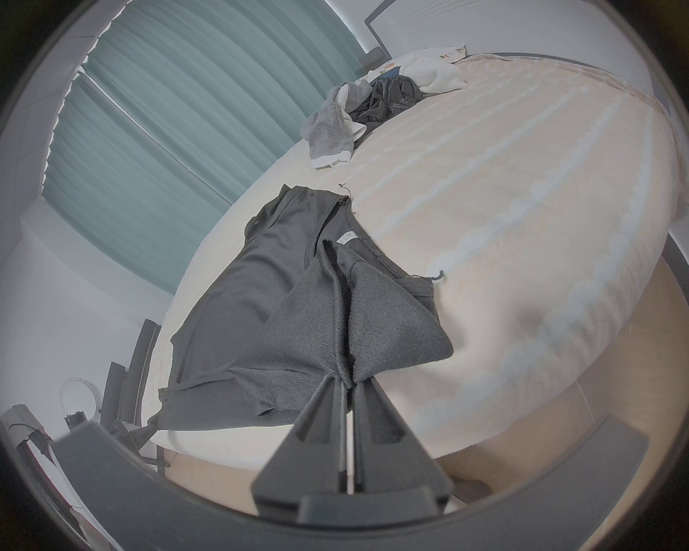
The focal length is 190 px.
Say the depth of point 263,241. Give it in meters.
0.327 meters, roughly.

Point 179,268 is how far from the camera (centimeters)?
I'd say 177.8 centimeters.

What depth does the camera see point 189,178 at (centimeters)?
Estimated at 120.9 centimeters.

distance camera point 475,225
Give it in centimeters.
The depth is 12.1 centimeters.

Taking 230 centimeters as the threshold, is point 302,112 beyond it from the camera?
no

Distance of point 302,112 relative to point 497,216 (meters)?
1.680 meters or so.

